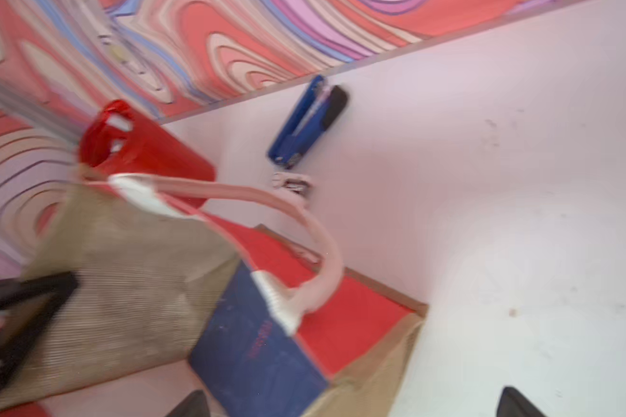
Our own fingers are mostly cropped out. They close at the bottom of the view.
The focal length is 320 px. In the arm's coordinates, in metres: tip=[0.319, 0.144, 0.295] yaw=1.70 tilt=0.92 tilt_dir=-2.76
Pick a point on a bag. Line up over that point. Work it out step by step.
Bag: at (160, 253)
Spot straight below the gripper: (440, 386)
Offset right in the picture ≈ -0.238 m
Offset up in the picture ≈ 0.107 m
Picture right, in the arm's axes = (cos(yaw), sin(yaw)) = (cos(1.70), sin(1.70)) = (-0.129, 0.992)
Picture up, in the arm's axes = (-sin(yaw), cos(yaw)) = (-0.992, -0.129)
Move = offset right × picture right + offset up × picture up = -0.238 × (-0.129, 0.992) + 0.107 × (-0.992, -0.129) = (-0.075, -0.250) m
New position = tip + move = (0.319, 0.144) + (-0.075, -0.250) = (0.244, -0.106) m
Distance to move = √((-0.075)² + (-0.250)²) = 0.261 m
Lined up before the move (within 0.02 m)? 0.261 ≥ 0.02, so no
